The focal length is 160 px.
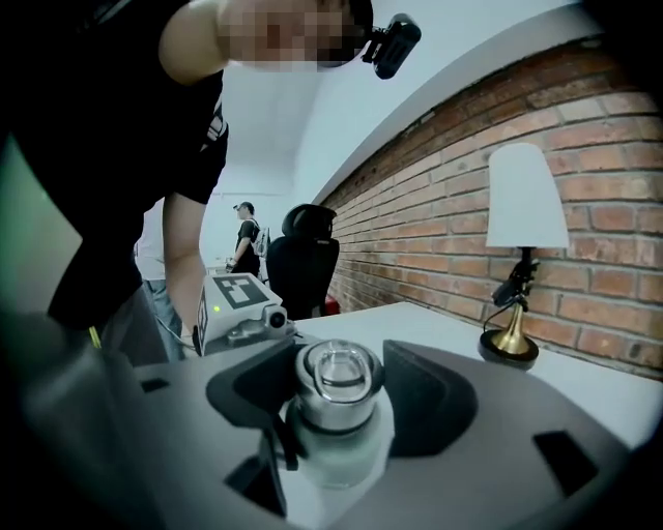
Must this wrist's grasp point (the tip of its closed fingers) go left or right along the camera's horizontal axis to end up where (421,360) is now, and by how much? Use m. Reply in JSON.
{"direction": "right", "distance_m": 0.049}

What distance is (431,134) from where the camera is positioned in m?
0.411

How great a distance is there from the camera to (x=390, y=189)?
26.02 inches

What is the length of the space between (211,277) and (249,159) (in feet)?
12.466

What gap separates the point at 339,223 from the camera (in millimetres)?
1227

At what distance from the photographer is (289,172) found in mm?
3067

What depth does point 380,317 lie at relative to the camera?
455mm

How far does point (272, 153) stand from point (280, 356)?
3.937 meters

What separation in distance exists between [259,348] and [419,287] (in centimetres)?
58.1

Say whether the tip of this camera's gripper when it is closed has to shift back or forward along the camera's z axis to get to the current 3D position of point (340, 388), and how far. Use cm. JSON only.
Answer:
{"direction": "back", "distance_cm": 3.6}

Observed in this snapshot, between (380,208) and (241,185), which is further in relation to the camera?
(241,185)

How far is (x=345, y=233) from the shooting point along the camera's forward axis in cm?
112.6

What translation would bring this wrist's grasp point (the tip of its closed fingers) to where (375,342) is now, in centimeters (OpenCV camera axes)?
(9.9, 12.8, 22.3)

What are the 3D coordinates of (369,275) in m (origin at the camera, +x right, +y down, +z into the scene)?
(0.189, 0.071, 0.847)

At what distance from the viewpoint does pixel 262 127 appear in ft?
6.880

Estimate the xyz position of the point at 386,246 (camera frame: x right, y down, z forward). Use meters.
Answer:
(0.241, -0.075, 0.703)

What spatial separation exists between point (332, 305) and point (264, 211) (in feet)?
9.037

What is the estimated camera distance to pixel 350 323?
0.425m

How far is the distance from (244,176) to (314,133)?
2289mm

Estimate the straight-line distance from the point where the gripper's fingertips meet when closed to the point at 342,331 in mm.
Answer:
301

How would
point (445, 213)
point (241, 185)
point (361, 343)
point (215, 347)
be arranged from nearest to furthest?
1. point (215, 347)
2. point (361, 343)
3. point (445, 213)
4. point (241, 185)

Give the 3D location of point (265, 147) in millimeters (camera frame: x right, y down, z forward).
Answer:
(-1427, -2382, 2639)

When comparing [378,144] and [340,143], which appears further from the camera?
[340,143]

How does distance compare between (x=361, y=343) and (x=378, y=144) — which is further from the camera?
(x=378, y=144)

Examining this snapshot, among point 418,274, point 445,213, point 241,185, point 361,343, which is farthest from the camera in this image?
point 241,185

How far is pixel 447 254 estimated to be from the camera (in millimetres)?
428

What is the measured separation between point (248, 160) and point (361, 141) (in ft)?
10.955
